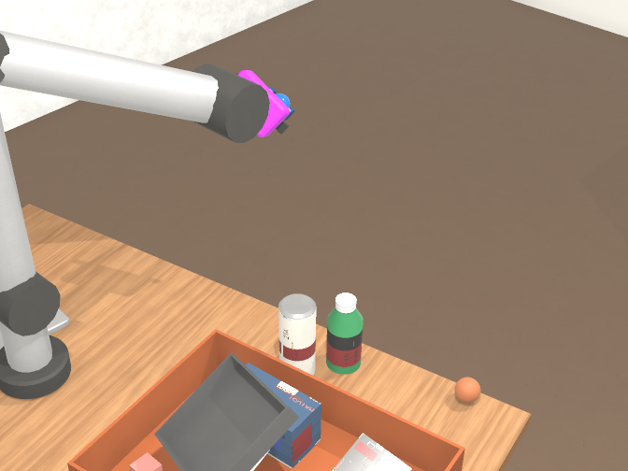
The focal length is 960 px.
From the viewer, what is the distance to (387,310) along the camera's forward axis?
8.940ft

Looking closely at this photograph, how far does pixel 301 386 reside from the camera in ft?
4.385

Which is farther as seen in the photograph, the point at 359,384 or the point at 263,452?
the point at 359,384

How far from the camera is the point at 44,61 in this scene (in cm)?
112.7

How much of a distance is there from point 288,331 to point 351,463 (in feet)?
0.776

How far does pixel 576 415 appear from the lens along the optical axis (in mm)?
2412

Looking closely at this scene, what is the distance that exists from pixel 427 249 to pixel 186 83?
1.814 meters

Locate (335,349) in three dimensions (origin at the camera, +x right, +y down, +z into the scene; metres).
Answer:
(0.031, 0.166, 1.400)

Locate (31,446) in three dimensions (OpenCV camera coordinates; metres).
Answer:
(-0.388, 0.289, 1.306)

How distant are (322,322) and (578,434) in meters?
0.740

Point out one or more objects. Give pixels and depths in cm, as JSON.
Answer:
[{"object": "bottle", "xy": [344, 335], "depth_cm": 137.9}, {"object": "can", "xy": [297, 332], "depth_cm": 134.4}, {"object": "tray", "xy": [226, 421], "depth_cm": 119.8}]

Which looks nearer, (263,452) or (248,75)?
(263,452)

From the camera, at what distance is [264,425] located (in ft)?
3.774

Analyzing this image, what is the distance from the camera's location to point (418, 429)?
1242 mm

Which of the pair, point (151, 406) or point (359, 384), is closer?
point (151, 406)

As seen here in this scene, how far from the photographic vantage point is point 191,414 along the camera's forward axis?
125.3 cm

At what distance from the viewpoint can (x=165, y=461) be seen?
128.4 centimetres

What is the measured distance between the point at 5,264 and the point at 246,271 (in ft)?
5.322
